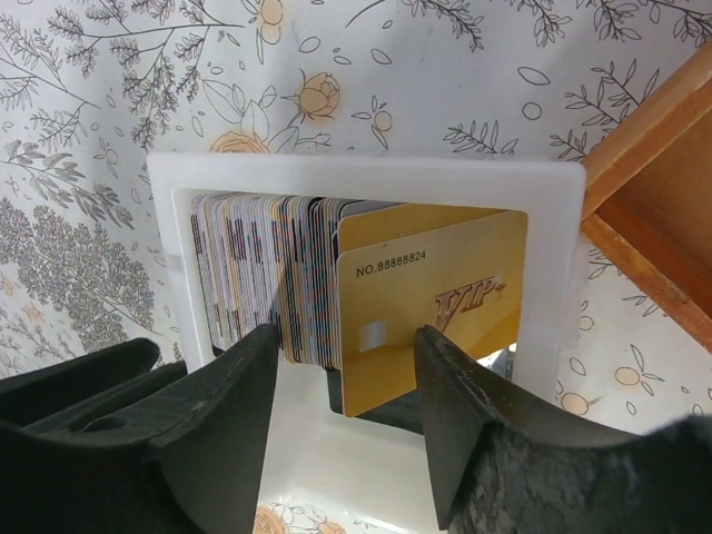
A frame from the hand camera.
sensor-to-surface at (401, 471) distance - 224mm
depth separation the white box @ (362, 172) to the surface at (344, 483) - 106mm
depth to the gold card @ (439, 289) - 145mm
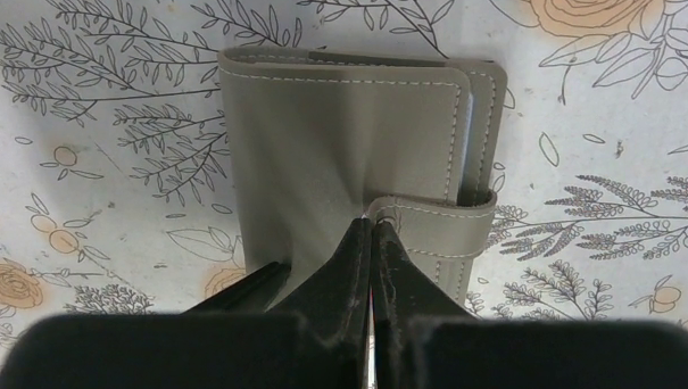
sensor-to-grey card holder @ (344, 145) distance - 150mm
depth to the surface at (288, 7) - 138mm
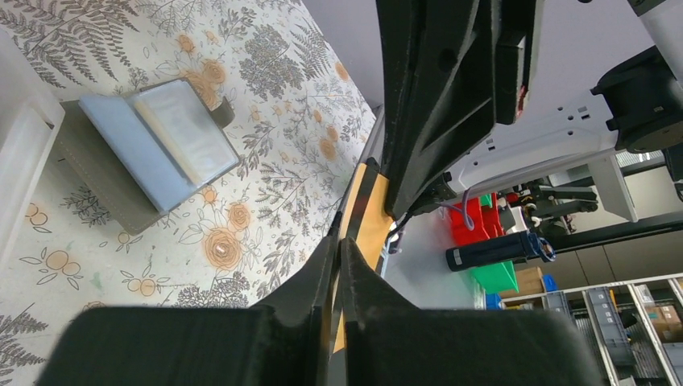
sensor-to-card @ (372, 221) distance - 171mm
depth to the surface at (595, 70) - 617mm
